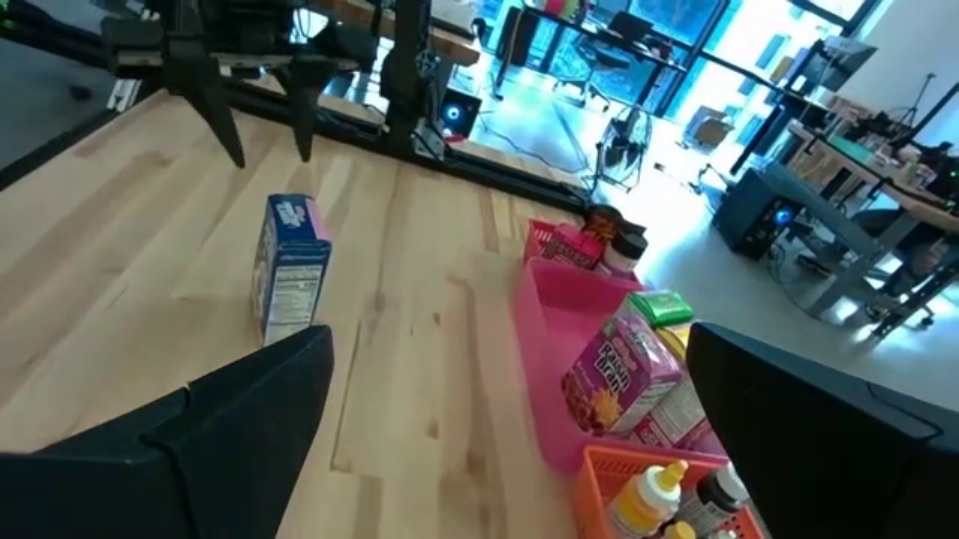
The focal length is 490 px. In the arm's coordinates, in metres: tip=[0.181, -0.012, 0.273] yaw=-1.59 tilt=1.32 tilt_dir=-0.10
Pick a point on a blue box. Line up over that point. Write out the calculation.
Blue box: pixel (294, 249)
Where the gripper would land: below the picture
Error right in the picture ≈ -0.106 m
Error up in the picture ≈ 0.240 m
Picture right, in the arm's axes = (cos(yaw), sin(yaw)) = (cos(-1.59), sin(-1.59)) = (-0.019, -1.000)
Picture up, in the arm's axes = (-sin(yaw), cos(yaw)) = (1.000, -0.019)
Move = error right × picture right + error up × picture up = -0.106 × (-0.019, -1.000) + 0.240 × (1.000, -0.019) = (0.242, 0.101) m
New position = tip + move = (0.181, -0.012) + (0.242, 0.101) = (0.423, 0.089) m
Distance to move = √(0.242² + 0.101²) = 0.262 m
Lined up before the move (within 0.02 m)? 0.262 ≥ 0.02, so no
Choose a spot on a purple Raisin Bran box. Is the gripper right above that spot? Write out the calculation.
Purple Raisin Bran box: pixel (624, 373)
Where the gripper would land: below the picture
Error right in the picture ≈ 0.191 m
Error up in the picture ≈ 0.220 m
Picture right, in the arm's axes = (cos(yaw), sin(yaw)) = (cos(-1.59), sin(-1.59)) = (-0.019, -1.000)
Picture up, in the arm's axes = (-sin(yaw), cos(yaw)) = (1.000, -0.019)
Move = error right × picture right + error up × picture up = 0.191 × (-0.019, -1.000) + 0.220 × (1.000, -0.019) = (0.216, -0.195) m
New position = tip + move = (0.181, -0.012) + (0.216, -0.195) = (0.397, -0.207) m
Distance to move = √(0.216² + (-0.195)²) = 0.291 m
Lined up (within 0.02 m)? 0.291 ≥ 0.02, so no
